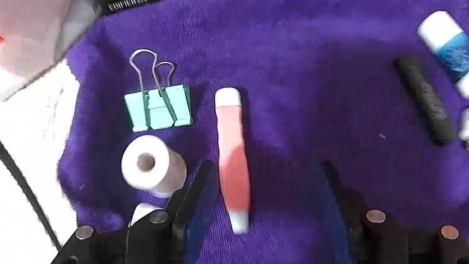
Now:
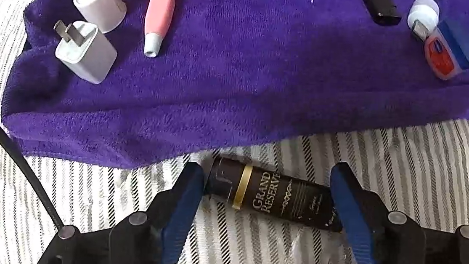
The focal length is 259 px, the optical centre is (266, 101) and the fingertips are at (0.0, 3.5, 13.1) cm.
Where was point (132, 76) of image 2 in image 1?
[222, 250]
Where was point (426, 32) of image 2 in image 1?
out of view
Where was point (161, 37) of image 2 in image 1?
[248, 210]
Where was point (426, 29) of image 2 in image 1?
out of view
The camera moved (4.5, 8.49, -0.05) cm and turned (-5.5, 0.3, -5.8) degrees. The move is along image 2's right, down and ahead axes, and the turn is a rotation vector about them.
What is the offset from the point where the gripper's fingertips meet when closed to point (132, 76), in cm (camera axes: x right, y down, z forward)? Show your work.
Same point in image 1: (222, 250)
Lens distortion: too large to triangulate
Estimated depth ≈ 13.9 cm
Right of the camera ≈ -8.0 cm
Down from the camera ≈ -1.5 cm
Offset = (right, down, depth) - fingertips = (-8.0, -1.5, 13.9) - (0.0, 3.5, 13.1) = (-8.0, -5.0, 0.8) cm
Between the fingers? no
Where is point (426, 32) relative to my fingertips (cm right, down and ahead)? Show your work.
Same point in image 1: out of view, so can't triangulate
Estimated depth ≈ 15.1 cm
Right of the camera ≈ 11.1 cm
Down from the camera ≈ -4.8 cm
Offset = (right, down, depth) - fingertips = (11.1, -4.8, 15.1) - (0.0, 3.5, 13.1) = (11.1, -8.3, 2.0) cm
Between the fingers? no
